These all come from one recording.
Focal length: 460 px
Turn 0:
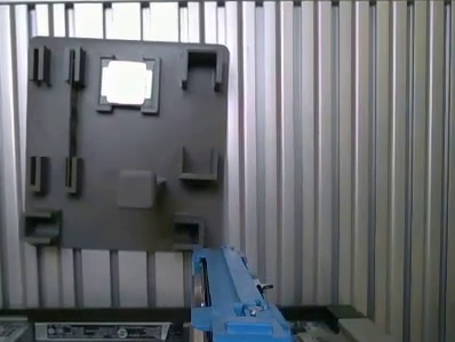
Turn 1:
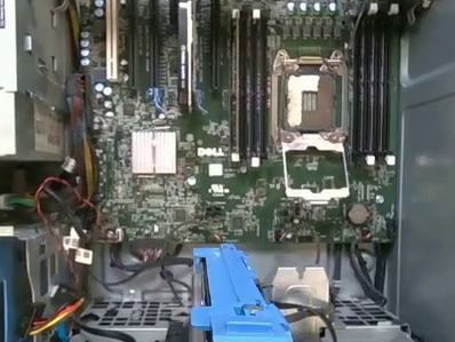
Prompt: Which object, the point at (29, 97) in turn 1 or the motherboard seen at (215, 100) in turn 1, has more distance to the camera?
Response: the motherboard seen at (215, 100) in turn 1

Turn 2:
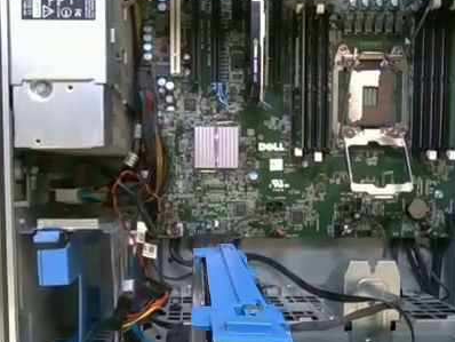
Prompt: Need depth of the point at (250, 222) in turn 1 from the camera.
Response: 46.8 centimeters

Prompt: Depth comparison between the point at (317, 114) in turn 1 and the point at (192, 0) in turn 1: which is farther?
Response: the point at (317, 114) in turn 1

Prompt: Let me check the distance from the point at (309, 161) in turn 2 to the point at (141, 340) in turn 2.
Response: 24.1 centimeters

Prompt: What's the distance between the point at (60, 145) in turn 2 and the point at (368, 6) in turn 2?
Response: 34.1 centimeters

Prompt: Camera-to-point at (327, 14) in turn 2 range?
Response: 46.8 centimeters

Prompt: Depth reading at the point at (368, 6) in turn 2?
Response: 47.9 centimeters

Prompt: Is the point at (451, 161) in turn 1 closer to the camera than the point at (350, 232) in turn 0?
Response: yes

